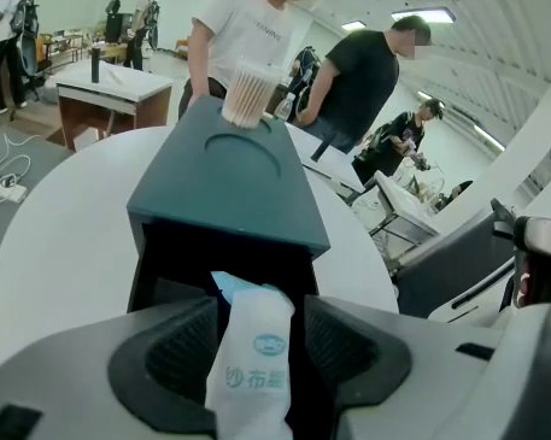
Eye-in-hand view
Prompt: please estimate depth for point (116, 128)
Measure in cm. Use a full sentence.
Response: The range from the camera to point (116, 128) is 96 centimeters.

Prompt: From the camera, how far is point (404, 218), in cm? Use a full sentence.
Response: Point (404, 218) has a depth from the camera of 131 centimeters.

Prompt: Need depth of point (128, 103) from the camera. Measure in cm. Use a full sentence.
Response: The estimated depth of point (128, 103) from the camera is 70 centimeters.

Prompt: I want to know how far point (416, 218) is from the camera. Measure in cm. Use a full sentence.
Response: The distance between the lens and point (416, 218) is 133 centimeters.

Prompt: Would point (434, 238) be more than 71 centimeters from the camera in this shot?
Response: yes

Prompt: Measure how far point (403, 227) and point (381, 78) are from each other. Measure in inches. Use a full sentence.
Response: The real-world distance between point (403, 227) and point (381, 78) is approximately 46 inches.

